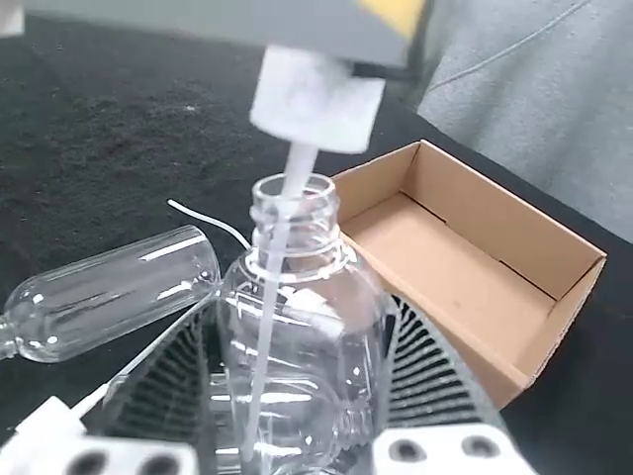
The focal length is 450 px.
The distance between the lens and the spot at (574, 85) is 52.6 cm.
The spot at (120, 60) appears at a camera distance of 46.3 cm.
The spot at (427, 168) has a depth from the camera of 36.0 cm.
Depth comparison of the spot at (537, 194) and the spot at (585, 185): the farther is the spot at (585, 185).
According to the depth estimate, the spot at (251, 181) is 35.0 cm from the camera.
